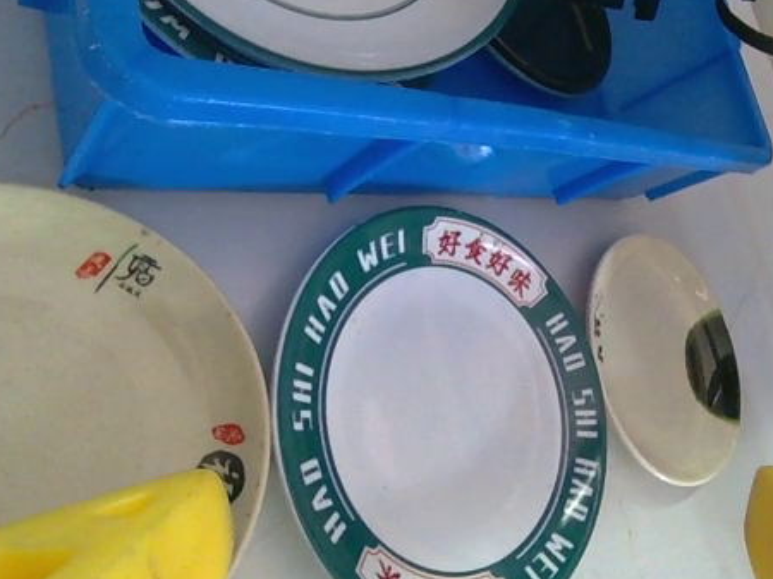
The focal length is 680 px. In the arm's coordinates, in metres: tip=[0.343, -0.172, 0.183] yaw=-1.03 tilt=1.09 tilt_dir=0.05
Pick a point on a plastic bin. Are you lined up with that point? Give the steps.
Plastic bin: at (153, 119)
Spot straight below the gripper: (131, 544)
Gap right in the picture ≈ -0.037 m, after correcting for the viewing angle (in raw pixels, the point is right of the landing spot)
Gap up in the picture ≈ 0.096 m
Picture right, in the arm's axes = (cos(yaw), sin(yaw)) = (cos(-1.03), sin(-1.03)) = (0.515, -0.857)
Picture up, in the arm's axes = (-sin(yaw), cos(yaw)) = (0.857, 0.515)
Move = gap right × picture right + gap up × picture up = -0.037 × (0.515, -0.857) + 0.096 × (0.857, 0.515) = (0.063, 0.081) m
New position = tip + move = (0.343, -0.172) + (0.063, 0.081) = (0.406, -0.091) m
Distance to move = √(0.063² + 0.081²) = 0.103 m
Lined up (within 0.02 m)? 0.103 ≥ 0.02, so no
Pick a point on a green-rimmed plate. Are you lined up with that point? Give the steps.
Green-rimmed plate: at (438, 414)
Spot straight below the gripper: (131, 544)
Gap right in the picture ≈ 0.115 m
Gap up in the picture ≈ 0.056 m
Picture right, in the arm's axes = (cos(yaw), sin(yaw)) = (cos(-1.03), sin(-1.03)) = (0.515, -0.857)
Picture up, in the arm's axes = (-sin(yaw), cos(yaw)) = (0.857, 0.515)
Move = gap right × picture right + gap up × picture up = 0.115 × (0.515, -0.857) + 0.056 × (0.857, 0.515) = (0.107, -0.070) m
New position = tip + move = (0.343, -0.172) + (0.107, -0.070) = (0.450, -0.242) m
Distance to move = √(0.107² + (-0.070)²) = 0.128 m
Lined up (within 0.02 m)? 0.128 ≥ 0.02, so no
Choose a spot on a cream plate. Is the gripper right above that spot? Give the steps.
Cream plate: at (660, 339)
Spot straight below the gripper: (131, 544)
Gap right in the picture ≈ 0.289 m
Gap up in the picture ≈ 0.127 m
Picture right, in the arm's axes = (cos(yaw), sin(yaw)) = (cos(-1.03), sin(-1.03)) = (0.515, -0.857)
Picture up, in the arm's axes = (-sin(yaw), cos(yaw)) = (0.857, 0.515)
Move = gap right × picture right + gap up × picture up = 0.289 × (0.515, -0.857) + 0.127 × (0.857, 0.515) = (0.258, -0.182) m
New position = tip + move = (0.343, -0.172) + (0.258, -0.182) = (0.601, -0.354) m
Distance to move = √(0.258² + (-0.182)²) = 0.316 m
Lined up (within 0.02 m)? 0.316 ≥ 0.02, so no
